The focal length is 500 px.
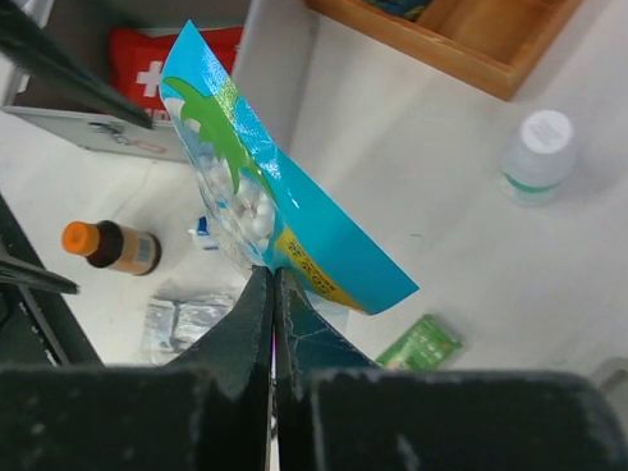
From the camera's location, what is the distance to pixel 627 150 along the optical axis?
384 millimetres

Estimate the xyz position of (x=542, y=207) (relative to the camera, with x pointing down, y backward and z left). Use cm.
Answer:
(-2.1, -39.4, -17.5)

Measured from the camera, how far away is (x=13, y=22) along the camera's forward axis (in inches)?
7.67

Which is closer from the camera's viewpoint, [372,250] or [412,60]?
[372,250]

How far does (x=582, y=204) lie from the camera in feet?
1.267

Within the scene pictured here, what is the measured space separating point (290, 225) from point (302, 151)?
0.343m

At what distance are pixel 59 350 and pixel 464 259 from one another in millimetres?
419

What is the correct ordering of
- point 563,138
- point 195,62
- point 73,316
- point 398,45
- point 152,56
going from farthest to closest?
1. point 73,316
2. point 152,56
3. point 398,45
4. point 563,138
5. point 195,62

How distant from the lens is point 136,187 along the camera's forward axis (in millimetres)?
521

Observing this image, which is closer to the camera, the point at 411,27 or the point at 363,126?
the point at 411,27

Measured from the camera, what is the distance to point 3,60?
63.6cm

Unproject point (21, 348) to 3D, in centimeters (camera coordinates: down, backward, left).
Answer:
(12.4, -52.5, 31.9)

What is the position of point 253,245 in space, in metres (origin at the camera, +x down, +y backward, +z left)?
(0.003, -0.143, 0.017)

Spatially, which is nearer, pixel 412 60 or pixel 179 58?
pixel 179 58

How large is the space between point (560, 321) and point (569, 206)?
0.286ft

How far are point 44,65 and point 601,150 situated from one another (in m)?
0.382

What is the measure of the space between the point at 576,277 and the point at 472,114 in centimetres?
15.2

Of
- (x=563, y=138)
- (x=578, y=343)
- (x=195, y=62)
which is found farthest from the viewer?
(x=578, y=343)

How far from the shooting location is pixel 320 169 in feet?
1.502

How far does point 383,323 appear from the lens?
0.414 meters

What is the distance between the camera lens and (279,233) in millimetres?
135

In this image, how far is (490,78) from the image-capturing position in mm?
397

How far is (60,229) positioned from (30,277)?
1.211 feet
